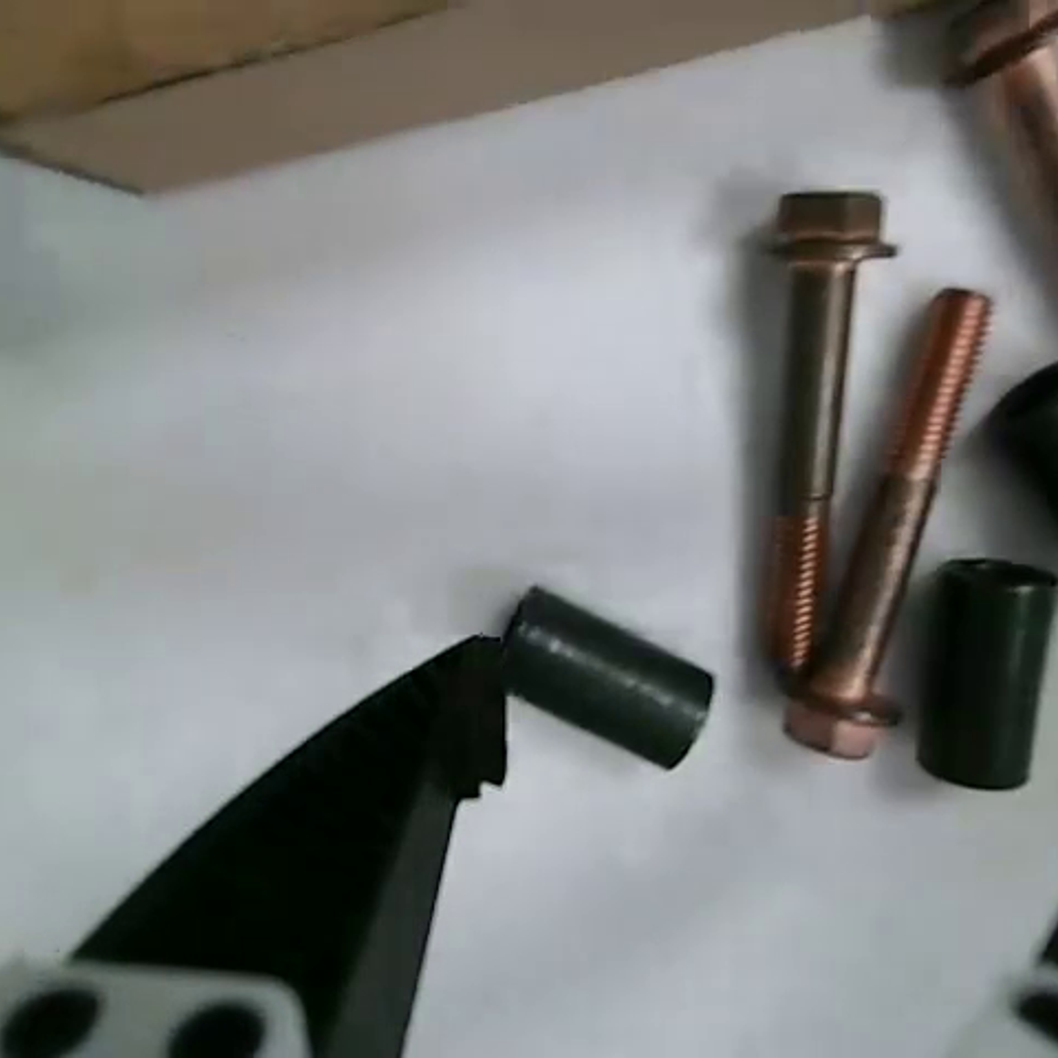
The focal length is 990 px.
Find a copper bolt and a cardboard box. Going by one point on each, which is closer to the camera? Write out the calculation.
Copper bolt: pixel (840, 715), depth ≈ 16.0 cm
Cardboard box: pixel (128, 93), depth ≈ 11.3 cm
Depths: 11.3 < 16.0
Closer: cardboard box
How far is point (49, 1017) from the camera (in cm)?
7.3
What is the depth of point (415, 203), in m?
0.162
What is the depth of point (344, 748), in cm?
11.0
